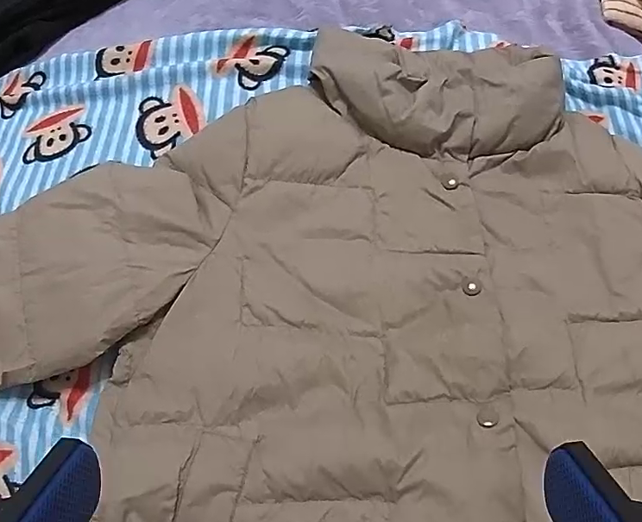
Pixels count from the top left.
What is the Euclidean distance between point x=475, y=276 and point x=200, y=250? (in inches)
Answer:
8.4
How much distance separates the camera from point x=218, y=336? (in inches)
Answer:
14.6
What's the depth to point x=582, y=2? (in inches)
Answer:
24.1
